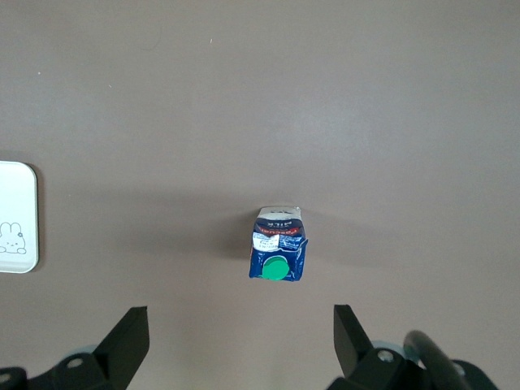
can u tell if the milk @ <279, 244> is left or right of gripper
Answer: right
